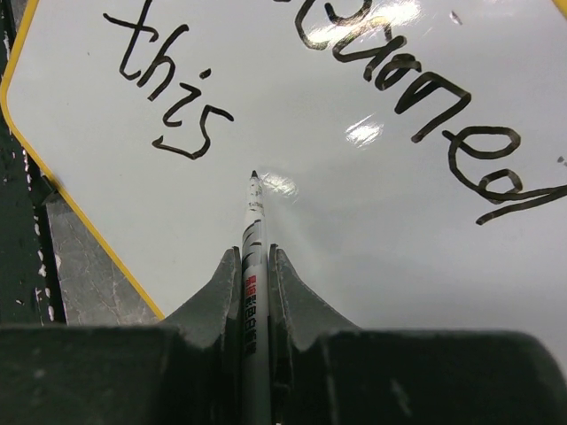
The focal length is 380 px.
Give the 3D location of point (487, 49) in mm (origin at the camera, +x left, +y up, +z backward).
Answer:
(-72, 58, -139)

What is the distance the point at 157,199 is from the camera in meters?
0.23

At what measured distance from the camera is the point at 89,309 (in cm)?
29.1

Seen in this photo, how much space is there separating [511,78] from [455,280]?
0.09m

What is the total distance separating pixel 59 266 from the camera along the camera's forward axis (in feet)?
0.95

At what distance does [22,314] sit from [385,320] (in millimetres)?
270

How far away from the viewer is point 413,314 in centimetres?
18.7

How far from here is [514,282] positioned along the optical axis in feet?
0.54

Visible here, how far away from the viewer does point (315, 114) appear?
17.2cm

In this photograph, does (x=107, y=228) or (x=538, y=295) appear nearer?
(x=538, y=295)

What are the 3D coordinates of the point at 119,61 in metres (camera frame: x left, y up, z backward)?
(0.091, 0.084, -0.207)

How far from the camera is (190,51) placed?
187mm

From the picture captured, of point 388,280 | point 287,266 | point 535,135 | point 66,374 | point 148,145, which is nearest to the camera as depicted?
point 66,374

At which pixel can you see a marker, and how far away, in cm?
(253, 226), 15.0 cm

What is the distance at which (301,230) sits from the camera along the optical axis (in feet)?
0.65

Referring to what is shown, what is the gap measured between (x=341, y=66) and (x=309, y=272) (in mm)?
103

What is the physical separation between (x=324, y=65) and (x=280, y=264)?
91 millimetres

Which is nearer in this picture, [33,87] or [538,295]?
[538,295]
